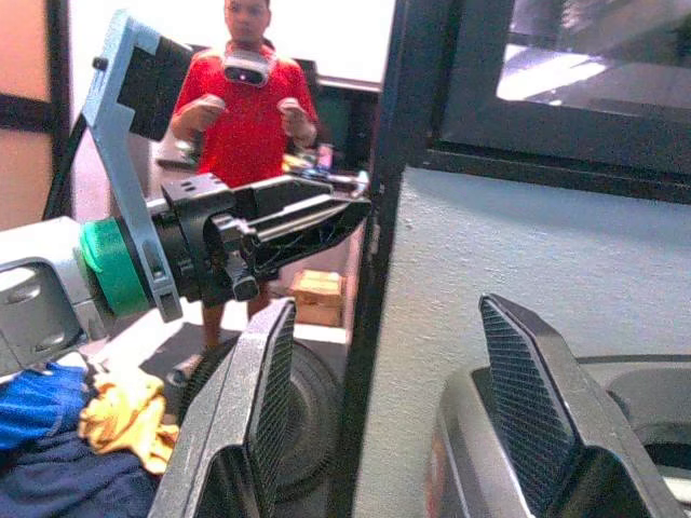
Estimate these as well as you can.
Query: Can you tell me whether the spot at (189,285) or the dark doorframe at (378,271) is closer to the camera?
Result: The spot at (189,285).
Query: Depth to the spot at (193,465), please.
Result: About 6.7 centimetres.
Query: How much distance lies between the dark doorframe at (378,271) and the spot at (193,465), point to point?
Result: About 49.1 centimetres.
Query: Which is farther out, the spot at (502,275) or the spot at (557,384)?
Result: The spot at (502,275).
